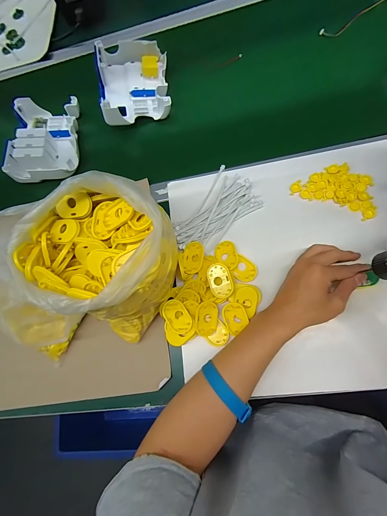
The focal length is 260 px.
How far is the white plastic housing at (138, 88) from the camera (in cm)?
55.1
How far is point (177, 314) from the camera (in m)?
0.40
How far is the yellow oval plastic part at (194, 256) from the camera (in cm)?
43.4
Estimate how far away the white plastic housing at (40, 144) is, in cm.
56.3
